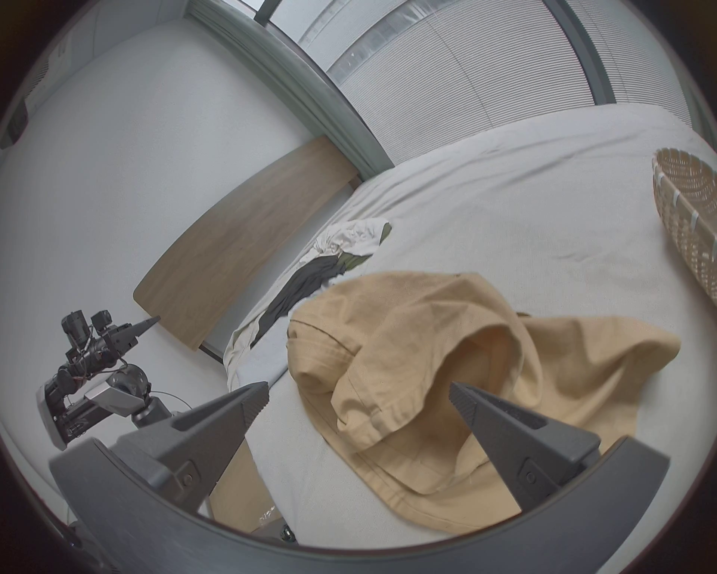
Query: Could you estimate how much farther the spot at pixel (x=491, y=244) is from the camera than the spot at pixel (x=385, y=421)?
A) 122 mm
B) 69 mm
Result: A)
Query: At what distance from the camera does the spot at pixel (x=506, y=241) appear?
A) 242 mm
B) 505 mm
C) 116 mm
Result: A)
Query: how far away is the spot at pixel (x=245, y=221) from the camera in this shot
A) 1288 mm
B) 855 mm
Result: B)
